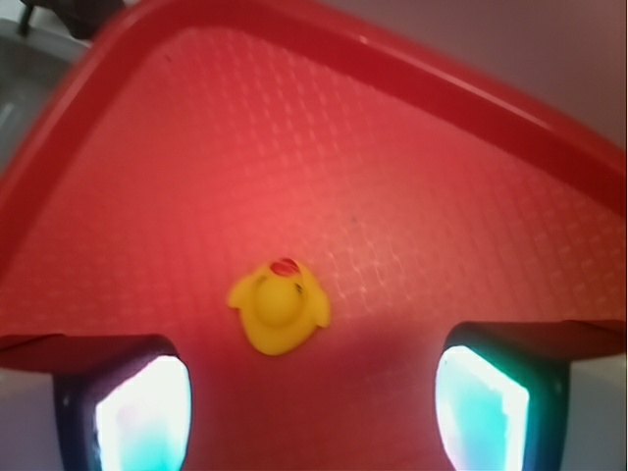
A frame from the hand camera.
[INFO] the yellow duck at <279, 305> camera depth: 5in
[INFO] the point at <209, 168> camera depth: 6in
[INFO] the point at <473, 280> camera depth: 5in
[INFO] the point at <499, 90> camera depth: 5in
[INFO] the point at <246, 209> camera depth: 6in
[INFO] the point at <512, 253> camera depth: 5in
